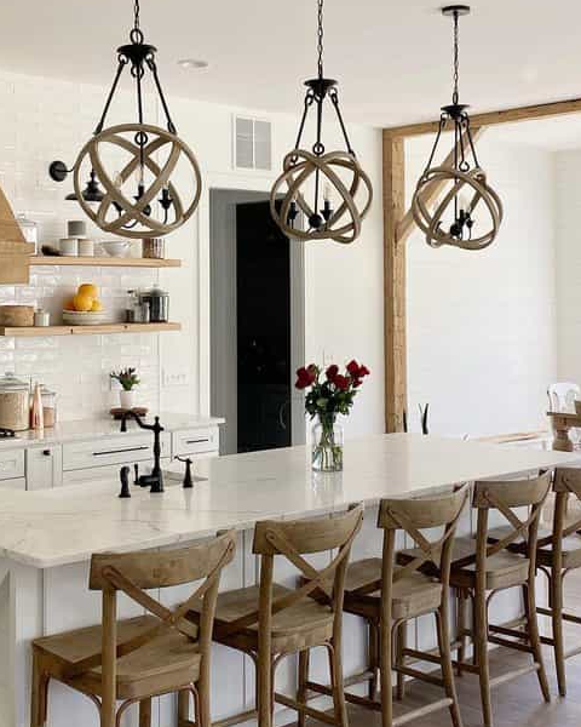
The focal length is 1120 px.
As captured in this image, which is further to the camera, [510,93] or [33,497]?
[510,93]

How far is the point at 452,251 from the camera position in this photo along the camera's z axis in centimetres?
927

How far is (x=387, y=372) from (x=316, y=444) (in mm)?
3930

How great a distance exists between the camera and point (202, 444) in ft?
21.6

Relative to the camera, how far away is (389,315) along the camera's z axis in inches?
335

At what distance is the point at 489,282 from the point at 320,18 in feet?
17.0

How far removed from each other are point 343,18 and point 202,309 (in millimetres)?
2642

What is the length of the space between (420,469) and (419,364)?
4.39 meters

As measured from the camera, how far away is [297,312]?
8.07 m

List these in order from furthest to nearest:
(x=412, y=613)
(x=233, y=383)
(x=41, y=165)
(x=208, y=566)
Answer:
(x=233, y=383) → (x=41, y=165) → (x=412, y=613) → (x=208, y=566)

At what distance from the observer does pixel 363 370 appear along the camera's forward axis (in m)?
4.53

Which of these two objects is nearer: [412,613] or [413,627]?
[412,613]

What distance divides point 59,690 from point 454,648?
1.88 meters

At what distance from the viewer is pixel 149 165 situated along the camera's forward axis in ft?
11.4

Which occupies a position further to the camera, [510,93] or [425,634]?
[510,93]

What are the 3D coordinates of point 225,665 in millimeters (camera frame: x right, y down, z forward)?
(-227, 1042, 4036)

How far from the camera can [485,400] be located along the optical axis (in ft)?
31.8

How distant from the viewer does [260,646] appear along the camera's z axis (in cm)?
355

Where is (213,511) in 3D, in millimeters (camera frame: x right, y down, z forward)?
(-261, 495, 3858)

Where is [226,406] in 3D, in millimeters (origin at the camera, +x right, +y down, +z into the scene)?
(-518, 340, 9200)

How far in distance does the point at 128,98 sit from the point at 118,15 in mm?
1788

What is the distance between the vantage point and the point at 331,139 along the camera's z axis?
7.90 meters

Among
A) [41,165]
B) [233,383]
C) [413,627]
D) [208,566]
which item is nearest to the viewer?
[208,566]
